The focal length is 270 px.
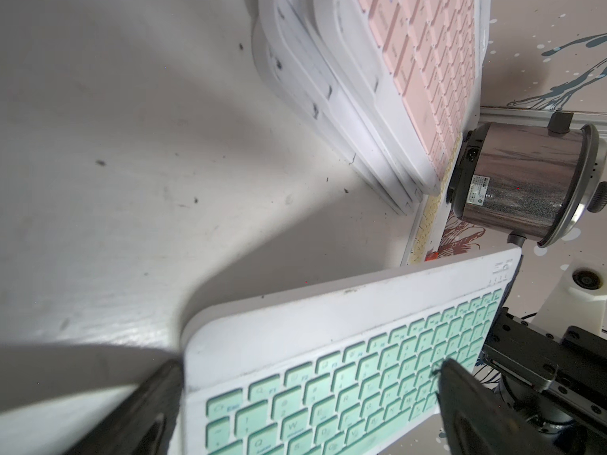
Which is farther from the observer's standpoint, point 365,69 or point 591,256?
point 591,256

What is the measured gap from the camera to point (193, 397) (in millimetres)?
97

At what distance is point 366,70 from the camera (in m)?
0.088

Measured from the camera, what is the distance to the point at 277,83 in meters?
0.092

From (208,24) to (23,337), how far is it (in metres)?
0.084

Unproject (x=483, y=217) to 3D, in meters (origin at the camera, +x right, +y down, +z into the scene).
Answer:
(0.336, -0.018, 0.490)

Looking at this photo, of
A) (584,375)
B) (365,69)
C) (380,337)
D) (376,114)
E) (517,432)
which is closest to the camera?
(517,432)

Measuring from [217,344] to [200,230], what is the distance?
3.9cm

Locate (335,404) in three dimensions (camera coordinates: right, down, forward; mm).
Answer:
(17, 87, 142)

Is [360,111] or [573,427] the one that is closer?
[360,111]

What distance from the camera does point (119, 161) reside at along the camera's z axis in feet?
0.214

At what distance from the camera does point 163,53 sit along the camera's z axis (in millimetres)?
66

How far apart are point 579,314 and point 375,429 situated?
243 millimetres

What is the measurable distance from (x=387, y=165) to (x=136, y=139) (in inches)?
5.94

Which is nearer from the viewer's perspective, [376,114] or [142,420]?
[142,420]

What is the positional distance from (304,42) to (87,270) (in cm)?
8.6

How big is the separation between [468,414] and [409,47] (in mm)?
126

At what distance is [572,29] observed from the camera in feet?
1.301

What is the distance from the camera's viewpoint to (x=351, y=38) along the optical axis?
0.247 feet

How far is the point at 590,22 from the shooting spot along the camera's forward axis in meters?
0.379

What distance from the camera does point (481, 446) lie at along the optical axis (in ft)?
0.257

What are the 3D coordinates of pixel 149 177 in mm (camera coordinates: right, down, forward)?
(-41, -13, 72)

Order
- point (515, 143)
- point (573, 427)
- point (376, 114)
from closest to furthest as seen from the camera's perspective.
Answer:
point (376, 114) → point (573, 427) → point (515, 143)
